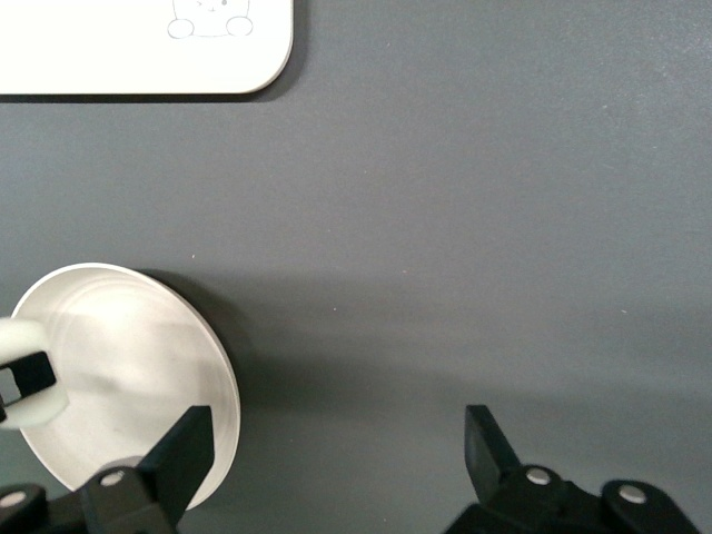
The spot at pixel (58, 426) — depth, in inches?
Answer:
13.7
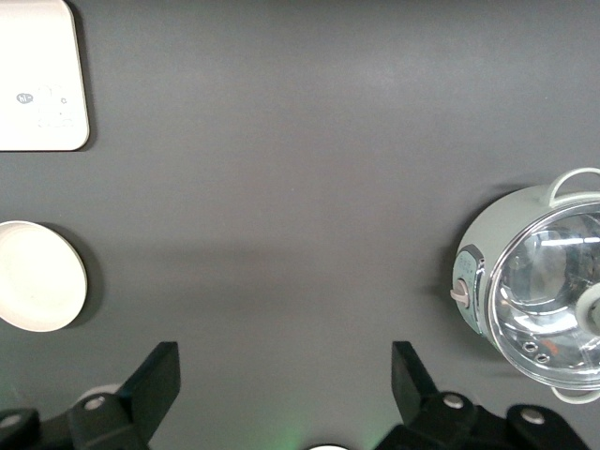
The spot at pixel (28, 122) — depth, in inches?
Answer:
22.4
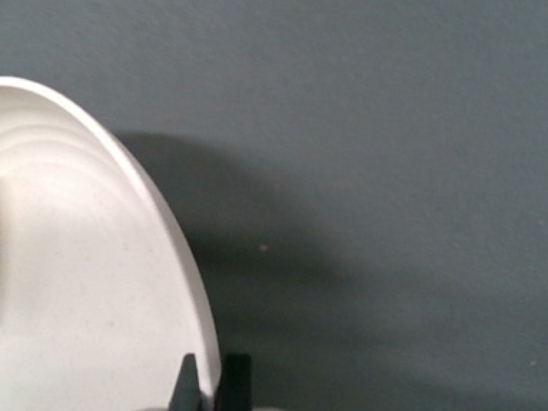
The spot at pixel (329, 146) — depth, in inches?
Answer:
8.5
